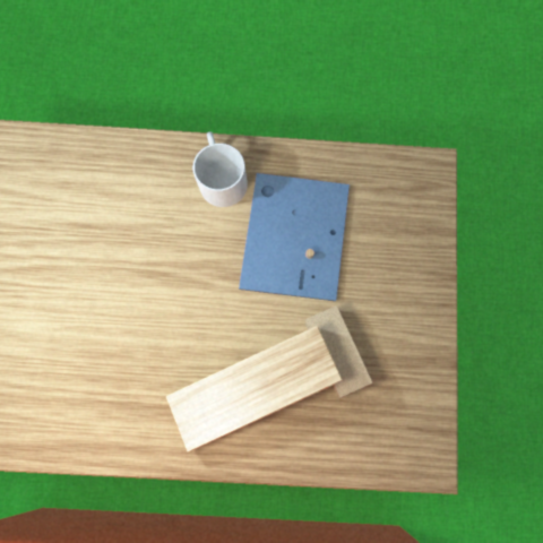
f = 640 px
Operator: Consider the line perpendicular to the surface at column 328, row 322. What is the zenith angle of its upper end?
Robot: approx. 0°
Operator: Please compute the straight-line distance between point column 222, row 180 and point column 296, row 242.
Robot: approx. 16.6 centimetres
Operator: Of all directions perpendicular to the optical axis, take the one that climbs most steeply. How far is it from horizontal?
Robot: approx. 15°
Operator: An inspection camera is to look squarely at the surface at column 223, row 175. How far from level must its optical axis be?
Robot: approx. 90°
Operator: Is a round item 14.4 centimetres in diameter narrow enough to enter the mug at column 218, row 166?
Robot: no
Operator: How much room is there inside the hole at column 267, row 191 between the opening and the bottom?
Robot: approx. 0.8 centimetres
